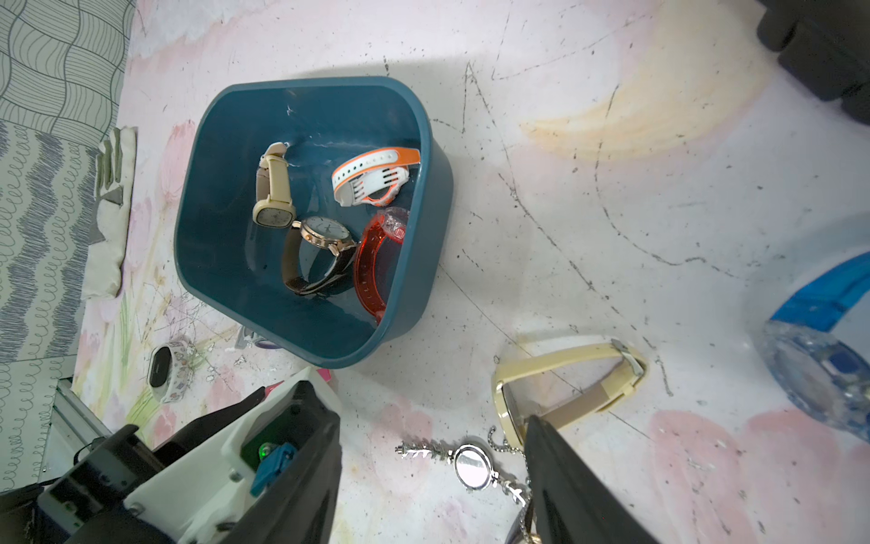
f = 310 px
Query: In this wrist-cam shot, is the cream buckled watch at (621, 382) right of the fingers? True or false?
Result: true
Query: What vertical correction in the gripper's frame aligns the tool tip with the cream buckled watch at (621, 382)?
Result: down 30 millimeters
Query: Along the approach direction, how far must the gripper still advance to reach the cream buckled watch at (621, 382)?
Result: 52 millimeters
